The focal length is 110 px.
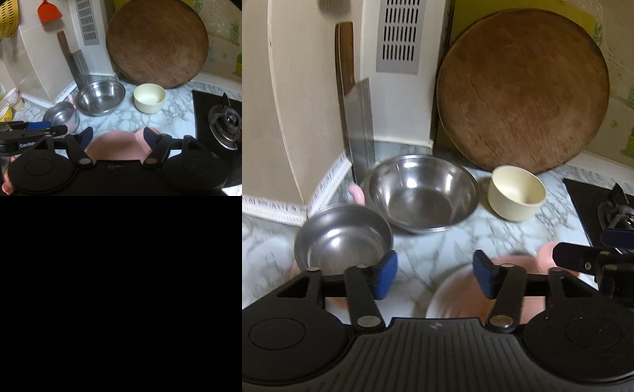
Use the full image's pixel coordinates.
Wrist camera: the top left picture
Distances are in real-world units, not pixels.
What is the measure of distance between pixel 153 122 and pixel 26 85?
0.598 meters

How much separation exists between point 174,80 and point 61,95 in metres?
0.467

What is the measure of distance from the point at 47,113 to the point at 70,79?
0.186m

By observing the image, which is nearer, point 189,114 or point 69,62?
point 189,114

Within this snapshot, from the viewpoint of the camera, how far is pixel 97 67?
507mm

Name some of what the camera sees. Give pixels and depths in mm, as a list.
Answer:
- desk (174,119): 348 mm

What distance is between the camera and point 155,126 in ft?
1.117

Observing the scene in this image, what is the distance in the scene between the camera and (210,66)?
396 mm

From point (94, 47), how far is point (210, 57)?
0.547m

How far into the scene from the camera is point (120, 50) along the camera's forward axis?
39.2cm

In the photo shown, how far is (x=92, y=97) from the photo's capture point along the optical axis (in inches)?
18.67

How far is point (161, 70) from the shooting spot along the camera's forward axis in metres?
0.403

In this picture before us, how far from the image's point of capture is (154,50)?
35.6 centimetres

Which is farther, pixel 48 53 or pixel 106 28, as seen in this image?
pixel 106 28

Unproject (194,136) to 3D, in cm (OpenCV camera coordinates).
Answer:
(24.0, 10.7, 28.4)

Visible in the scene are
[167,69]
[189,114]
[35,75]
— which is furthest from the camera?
[167,69]

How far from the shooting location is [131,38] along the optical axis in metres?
0.344

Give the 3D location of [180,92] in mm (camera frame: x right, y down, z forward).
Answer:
(269, -44, 440)
